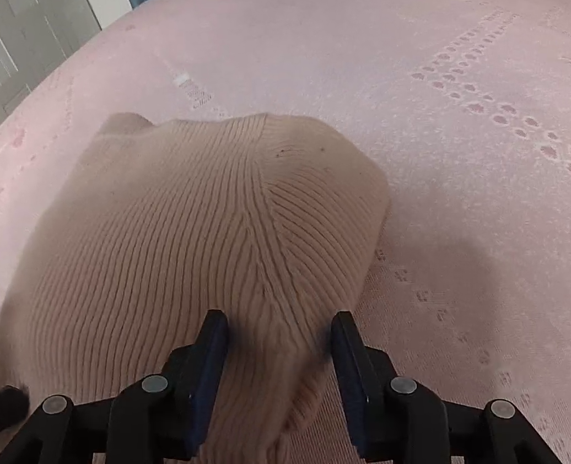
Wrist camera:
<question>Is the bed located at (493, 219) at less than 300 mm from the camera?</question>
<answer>yes</answer>
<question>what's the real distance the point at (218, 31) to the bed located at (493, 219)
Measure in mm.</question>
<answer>557 mm</answer>
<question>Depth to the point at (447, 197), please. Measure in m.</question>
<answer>0.206 m</answer>
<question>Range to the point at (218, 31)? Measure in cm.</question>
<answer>53.4 cm</answer>
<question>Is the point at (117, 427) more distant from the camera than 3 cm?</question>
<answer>yes</answer>
